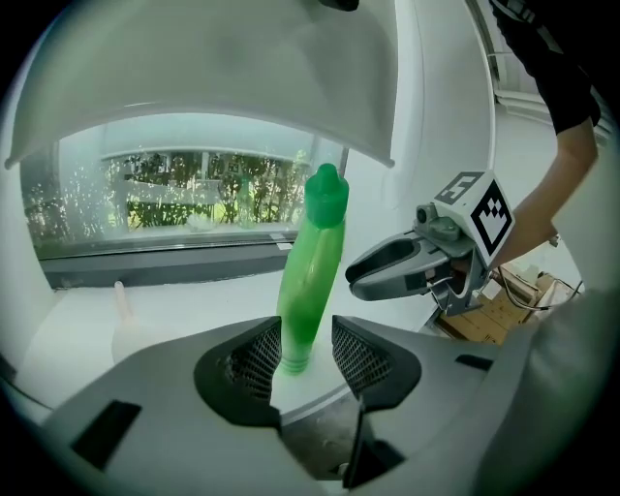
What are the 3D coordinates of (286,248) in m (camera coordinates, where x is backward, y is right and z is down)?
(-0.405, -0.065, 0.001)

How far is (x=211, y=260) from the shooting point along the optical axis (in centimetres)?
29.2

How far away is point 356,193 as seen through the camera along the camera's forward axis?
42.2cm

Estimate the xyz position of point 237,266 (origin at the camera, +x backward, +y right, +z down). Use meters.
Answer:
(-0.317, -0.166, 0.044)

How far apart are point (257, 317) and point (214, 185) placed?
1.477ft

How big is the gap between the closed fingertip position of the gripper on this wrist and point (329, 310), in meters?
0.203

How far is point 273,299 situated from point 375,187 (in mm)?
384

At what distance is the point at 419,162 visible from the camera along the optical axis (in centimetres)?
26.4

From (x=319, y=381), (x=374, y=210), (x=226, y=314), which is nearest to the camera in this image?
(x=319, y=381)

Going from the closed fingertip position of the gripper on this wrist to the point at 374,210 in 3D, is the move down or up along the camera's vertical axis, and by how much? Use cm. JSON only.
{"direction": "up", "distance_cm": 15.8}

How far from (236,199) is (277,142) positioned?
0.237m

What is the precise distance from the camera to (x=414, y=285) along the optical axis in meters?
0.114

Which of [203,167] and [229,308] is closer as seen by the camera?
[229,308]

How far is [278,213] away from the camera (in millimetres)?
513

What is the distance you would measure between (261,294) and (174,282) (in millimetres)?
202

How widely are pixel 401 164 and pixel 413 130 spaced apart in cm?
9.3

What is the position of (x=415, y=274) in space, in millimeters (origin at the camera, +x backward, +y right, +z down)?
(-112, 93, 23)

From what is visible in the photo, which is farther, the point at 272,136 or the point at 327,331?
the point at 272,136

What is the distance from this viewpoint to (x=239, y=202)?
1.531 ft

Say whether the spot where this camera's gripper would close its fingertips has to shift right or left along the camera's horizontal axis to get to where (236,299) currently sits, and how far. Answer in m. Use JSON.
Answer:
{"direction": "left", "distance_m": 0.154}

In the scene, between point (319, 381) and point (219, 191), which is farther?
point (219, 191)

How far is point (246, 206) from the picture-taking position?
1.563ft

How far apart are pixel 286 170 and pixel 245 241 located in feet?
0.913

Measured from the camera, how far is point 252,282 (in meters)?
0.320

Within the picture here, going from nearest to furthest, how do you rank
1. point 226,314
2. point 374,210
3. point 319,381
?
1. point 319,381
2. point 226,314
3. point 374,210

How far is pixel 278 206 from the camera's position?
505 millimetres

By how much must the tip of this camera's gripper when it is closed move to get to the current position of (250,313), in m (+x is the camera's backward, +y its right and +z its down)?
(-0.137, -0.117, 0.068)
